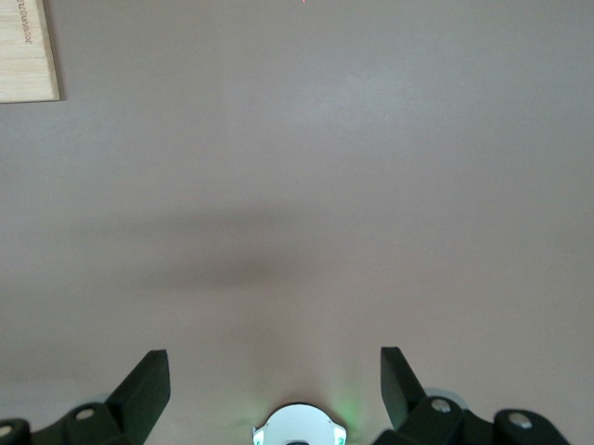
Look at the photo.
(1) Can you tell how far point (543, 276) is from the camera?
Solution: 0.658 metres
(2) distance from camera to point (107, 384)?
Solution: 0.713 metres
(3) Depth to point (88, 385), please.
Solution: 0.714 metres
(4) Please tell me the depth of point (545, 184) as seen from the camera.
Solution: 0.622 metres
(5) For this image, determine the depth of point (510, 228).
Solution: 0.639 metres
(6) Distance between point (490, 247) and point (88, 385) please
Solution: 0.822 metres
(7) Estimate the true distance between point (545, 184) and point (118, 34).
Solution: 0.761 metres
